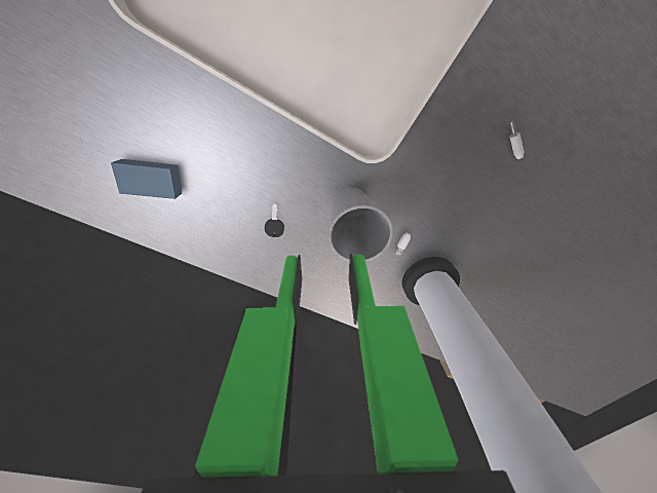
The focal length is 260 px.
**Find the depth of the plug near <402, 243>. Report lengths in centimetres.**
38.8

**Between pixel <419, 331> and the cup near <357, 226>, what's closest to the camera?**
cup near <357, 226>

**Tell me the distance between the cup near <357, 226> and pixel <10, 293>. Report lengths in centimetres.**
223.7

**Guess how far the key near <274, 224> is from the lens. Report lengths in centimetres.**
36.8

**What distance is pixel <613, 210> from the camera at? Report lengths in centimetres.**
39.1

